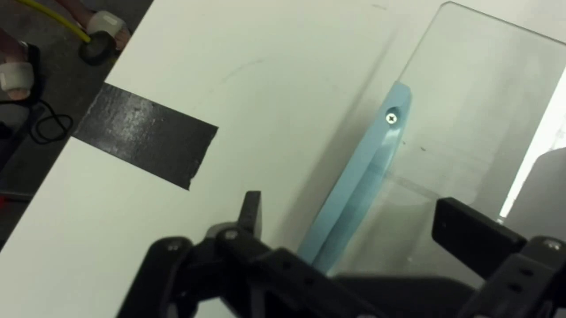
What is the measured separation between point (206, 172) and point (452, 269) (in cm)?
16.7

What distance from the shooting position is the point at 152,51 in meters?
0.259

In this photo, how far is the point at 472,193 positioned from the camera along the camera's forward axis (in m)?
0.195

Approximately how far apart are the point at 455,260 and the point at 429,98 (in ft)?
0.334

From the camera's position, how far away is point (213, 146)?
0.232 meters

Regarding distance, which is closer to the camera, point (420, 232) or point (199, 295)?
point (199, 295)

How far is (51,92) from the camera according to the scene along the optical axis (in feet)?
3.964

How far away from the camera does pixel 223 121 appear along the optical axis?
235 mm

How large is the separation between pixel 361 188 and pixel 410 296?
3.37 inches

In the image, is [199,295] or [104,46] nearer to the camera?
[199,295]

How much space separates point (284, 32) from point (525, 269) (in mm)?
207

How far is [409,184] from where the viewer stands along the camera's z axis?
203 mm

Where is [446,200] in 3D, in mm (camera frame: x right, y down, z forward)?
(74, 19, 149)

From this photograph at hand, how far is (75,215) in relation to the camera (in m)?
0.241

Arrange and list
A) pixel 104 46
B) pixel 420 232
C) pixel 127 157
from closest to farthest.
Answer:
pixel 420 232 → pixel 127 157 → pixel 104 46

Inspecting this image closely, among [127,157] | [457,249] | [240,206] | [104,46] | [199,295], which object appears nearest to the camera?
[199,295]

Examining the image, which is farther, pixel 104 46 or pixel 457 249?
pixel 104 46

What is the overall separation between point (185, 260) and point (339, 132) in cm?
14.4

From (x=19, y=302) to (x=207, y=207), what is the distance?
0.510ft

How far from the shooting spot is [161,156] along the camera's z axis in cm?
23.8

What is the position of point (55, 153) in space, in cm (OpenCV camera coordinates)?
(-80.8, -2.2, 114.7)

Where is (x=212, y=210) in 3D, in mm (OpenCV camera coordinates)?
(-50, 34, 223)

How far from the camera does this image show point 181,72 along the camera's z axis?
250mm
